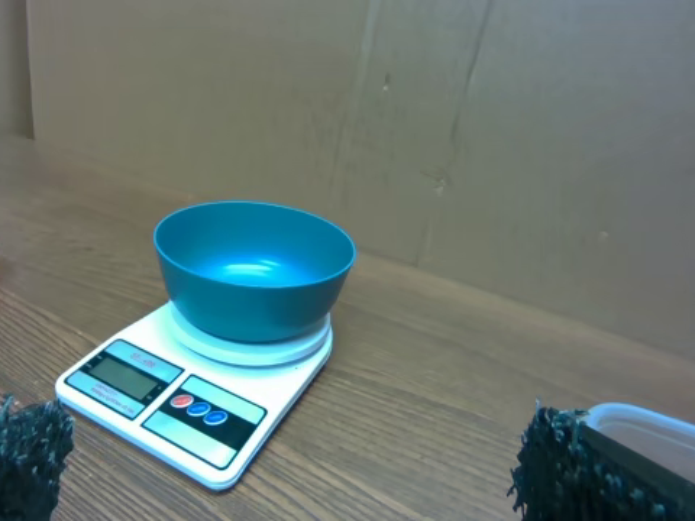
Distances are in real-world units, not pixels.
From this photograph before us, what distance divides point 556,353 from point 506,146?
240 mm

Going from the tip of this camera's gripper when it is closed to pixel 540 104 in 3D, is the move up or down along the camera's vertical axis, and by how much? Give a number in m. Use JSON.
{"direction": "up", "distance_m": 0.208}

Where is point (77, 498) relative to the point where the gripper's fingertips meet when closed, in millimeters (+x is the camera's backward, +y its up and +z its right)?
(-164, -105, -148)

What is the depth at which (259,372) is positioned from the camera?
35.6 cm

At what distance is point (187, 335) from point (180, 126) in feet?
1.619

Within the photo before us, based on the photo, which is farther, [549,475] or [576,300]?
[576,300]

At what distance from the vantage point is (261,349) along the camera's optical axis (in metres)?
0.356

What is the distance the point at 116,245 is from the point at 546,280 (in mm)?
527

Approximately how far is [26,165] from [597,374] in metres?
0.881

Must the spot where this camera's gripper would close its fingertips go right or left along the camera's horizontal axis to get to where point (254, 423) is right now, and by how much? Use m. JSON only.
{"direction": "left", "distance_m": 0.054}

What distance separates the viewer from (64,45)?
2.572 ft

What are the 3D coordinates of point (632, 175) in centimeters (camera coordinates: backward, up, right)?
(-53.2, 9.1, 30.2)

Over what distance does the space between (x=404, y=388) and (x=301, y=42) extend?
1.534 ft

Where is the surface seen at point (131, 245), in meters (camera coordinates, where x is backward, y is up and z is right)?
(-0.555, 0.019, -0.267)

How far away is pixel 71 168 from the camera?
774mm

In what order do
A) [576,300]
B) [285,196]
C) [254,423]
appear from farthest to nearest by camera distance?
[285,196] > [576,300] > [254,423]

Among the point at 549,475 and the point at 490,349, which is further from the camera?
the point at 490,349

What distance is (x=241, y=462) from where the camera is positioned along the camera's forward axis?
0.945 feet

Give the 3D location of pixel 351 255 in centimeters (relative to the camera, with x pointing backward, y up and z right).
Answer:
(-38.9, 0.4, 0.2)

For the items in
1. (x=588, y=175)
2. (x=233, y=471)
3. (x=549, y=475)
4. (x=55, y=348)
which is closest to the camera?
(x=549, y=475)

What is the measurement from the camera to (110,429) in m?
0.297

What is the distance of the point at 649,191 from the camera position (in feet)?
1.740

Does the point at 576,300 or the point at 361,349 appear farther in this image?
the point at 576,300

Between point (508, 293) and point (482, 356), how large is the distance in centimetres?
16.3

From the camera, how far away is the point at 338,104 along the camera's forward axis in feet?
2.068

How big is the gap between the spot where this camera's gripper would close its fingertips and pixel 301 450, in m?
0.254

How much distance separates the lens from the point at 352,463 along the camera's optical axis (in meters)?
0.327
